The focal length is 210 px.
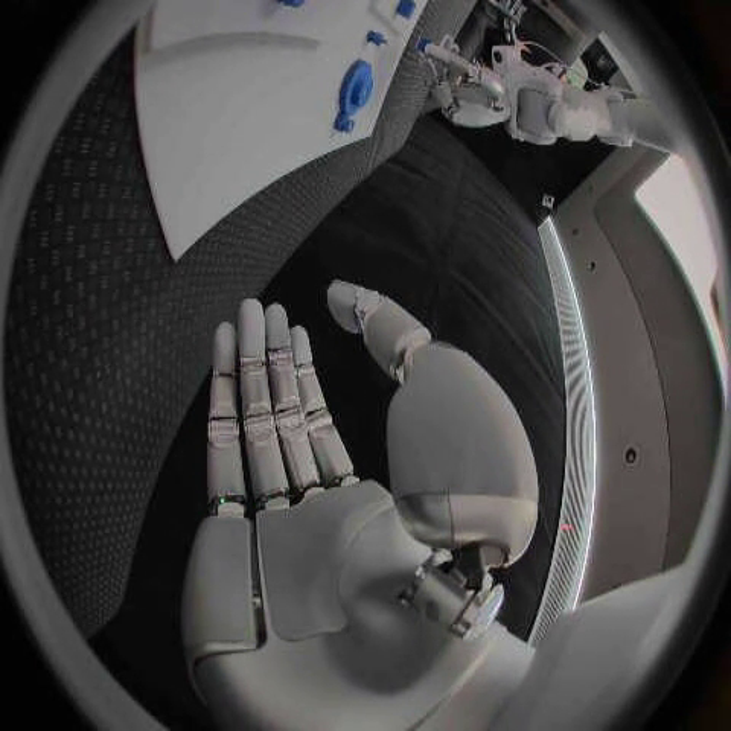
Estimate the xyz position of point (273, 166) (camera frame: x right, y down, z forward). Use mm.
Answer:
(-83, -154, 153)

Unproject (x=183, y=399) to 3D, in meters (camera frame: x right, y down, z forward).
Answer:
(-0.205, 0.032, 0.187)

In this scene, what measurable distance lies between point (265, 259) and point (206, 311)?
10.4cm

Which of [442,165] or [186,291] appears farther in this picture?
[442,165]

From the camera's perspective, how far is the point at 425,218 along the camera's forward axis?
1130mm

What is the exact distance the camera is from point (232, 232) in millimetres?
156

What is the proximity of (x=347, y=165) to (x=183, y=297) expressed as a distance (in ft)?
1.110

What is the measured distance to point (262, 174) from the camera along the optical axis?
0.147 meters

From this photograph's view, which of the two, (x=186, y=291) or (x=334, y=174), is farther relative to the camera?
(x=334, y=174)

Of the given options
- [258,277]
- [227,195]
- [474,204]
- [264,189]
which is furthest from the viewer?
[474,204]

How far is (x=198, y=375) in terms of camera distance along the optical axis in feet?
0.672

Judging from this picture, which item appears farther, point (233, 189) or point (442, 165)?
point (442, 165)

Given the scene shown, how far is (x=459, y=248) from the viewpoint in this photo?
3.647 feet

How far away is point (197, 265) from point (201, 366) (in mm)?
112

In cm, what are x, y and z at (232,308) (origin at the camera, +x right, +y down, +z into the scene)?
(-15.5, -5.6, 22.0)

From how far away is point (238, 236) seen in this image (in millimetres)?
168

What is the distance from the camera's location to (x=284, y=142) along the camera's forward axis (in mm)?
144

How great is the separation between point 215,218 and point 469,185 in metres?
2.080

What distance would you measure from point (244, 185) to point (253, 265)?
0.321ft

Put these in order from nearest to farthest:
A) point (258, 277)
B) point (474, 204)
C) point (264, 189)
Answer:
point (264, 189) → point (258, 277) → point (474, 204)

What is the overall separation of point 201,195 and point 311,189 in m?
0.192

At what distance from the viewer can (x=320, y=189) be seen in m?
0.280

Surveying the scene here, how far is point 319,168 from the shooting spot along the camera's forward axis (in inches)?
9.27
